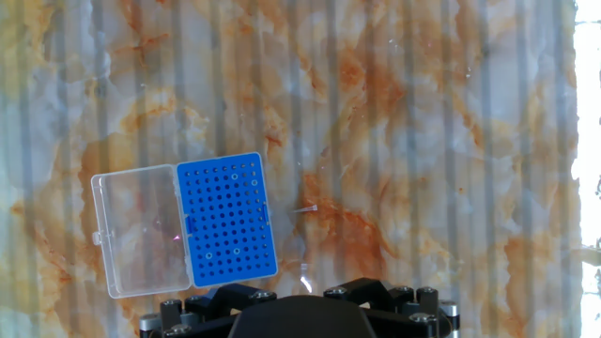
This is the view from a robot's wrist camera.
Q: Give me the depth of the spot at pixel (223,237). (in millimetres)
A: 416 mm
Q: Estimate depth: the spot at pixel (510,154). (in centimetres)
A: 45.5 cm
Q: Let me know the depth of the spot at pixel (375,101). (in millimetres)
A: 452 mm
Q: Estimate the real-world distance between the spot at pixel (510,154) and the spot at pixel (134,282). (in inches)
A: 16.6 in
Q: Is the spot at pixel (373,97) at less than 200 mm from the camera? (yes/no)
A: no
